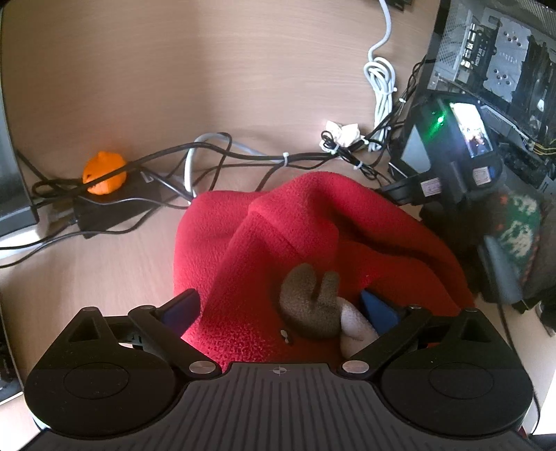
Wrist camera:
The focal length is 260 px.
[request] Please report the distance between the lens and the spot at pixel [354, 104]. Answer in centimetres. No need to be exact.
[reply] Depth: 39 cm.
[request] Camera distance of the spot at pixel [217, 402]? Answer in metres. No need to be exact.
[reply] It's roughly 0.05 m from the lens.
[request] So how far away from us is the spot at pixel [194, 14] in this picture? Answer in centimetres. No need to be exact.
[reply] Its depth is about 20 cm.
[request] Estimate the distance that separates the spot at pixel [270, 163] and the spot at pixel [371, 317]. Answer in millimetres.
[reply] Roughly 289 mm in a straight line.
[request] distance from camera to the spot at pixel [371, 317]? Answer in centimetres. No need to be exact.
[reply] Maybe 12 cm.
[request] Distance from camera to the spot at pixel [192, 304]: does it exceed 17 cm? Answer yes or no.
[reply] No.
